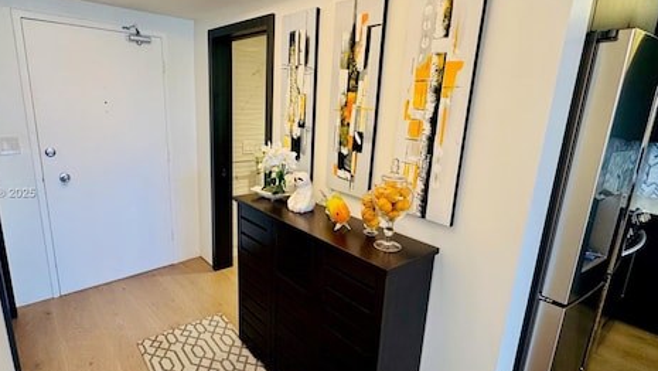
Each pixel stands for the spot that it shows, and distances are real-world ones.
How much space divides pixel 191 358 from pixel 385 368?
4.38ft

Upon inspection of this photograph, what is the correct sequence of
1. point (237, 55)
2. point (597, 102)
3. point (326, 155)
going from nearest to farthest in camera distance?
point (597, 102) → point (326, 155) → point (237, 55)

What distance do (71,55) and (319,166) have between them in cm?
201

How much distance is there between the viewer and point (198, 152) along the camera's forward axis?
10.9 feet

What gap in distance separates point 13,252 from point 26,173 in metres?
0.60

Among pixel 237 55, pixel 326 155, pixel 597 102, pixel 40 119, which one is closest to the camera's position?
pixel 597 102

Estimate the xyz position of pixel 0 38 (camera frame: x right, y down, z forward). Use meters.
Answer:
(-2.13, -0.95, 2.26)

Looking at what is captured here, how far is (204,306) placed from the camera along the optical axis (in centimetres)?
280

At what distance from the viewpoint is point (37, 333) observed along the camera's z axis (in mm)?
2336

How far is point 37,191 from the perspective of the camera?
2538 mm

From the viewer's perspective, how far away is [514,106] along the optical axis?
1.31 metres

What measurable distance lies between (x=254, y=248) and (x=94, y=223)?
1664 millimetres

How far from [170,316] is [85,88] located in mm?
1810

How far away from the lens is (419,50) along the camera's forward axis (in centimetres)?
151

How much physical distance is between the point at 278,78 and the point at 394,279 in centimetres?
154

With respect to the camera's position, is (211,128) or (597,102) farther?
(211,128)

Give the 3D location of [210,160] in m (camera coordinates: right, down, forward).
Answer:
(-1.05, -0.21, 3.15)

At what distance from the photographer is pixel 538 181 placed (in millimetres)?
1305

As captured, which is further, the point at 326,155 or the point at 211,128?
the point at 211,128

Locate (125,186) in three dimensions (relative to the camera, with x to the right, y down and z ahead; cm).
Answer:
(-171, 1, 296)

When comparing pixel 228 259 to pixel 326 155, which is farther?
pixel 228 259

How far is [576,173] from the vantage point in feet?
4.55

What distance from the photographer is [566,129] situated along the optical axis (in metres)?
1.39
